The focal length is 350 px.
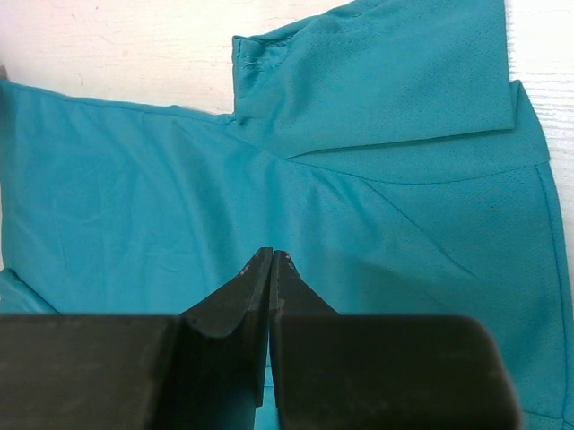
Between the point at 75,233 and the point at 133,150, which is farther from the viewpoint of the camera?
the point at 75,233

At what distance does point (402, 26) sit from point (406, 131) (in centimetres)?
5.1

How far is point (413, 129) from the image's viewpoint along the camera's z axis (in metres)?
0.17

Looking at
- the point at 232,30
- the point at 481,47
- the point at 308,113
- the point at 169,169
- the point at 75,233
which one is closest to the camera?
the point at 481,47

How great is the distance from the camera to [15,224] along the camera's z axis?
0.43 metres

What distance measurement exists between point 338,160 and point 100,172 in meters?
0.24

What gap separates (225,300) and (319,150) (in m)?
0.13

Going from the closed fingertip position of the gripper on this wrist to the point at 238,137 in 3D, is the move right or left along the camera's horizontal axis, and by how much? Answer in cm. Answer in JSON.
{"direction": "left", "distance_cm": 2.6}

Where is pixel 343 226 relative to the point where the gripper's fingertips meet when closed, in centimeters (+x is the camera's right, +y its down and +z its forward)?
(3.9, -1.3, 5.6)

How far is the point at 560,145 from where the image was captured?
0.15 m

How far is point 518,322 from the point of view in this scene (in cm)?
16.6

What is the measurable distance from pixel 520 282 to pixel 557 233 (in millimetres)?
27

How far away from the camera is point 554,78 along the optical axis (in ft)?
0.49

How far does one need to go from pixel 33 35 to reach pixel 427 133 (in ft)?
1.35

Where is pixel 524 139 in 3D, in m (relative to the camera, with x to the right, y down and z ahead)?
(0.105, -0.036, 0.154)

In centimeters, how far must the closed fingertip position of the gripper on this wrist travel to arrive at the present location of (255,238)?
9.1

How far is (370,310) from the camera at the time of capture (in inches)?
7.98

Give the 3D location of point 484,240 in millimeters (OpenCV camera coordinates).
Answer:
(96, 10, 169)

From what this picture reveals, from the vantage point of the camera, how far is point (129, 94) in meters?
0.29

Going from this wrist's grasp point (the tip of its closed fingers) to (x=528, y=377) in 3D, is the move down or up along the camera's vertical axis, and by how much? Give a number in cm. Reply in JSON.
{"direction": "down", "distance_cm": 5.9}

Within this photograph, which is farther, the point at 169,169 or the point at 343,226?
the point at 169,169

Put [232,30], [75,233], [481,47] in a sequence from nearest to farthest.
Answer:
[481,47] < [232,30] < [75,233]

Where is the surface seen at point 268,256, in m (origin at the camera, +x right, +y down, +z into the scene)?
(-0.007, 0.014, 0.136)

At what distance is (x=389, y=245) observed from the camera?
0.19 m

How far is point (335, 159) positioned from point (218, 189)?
0.298 feet

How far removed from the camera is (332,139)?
193 millimetres

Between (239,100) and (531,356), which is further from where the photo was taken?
(239,100)
